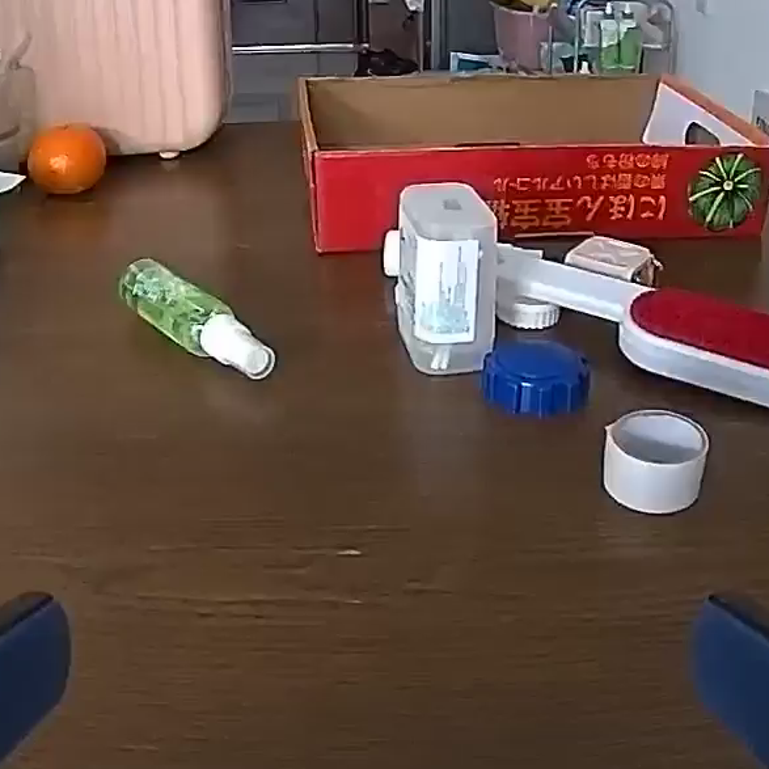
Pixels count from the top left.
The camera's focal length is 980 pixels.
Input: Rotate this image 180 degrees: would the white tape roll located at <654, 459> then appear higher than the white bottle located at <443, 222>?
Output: Yes
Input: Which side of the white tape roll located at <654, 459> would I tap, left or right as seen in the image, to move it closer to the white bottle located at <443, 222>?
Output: Right
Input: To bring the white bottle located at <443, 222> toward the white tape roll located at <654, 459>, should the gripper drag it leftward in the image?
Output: No
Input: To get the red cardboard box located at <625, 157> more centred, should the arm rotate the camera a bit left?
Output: No
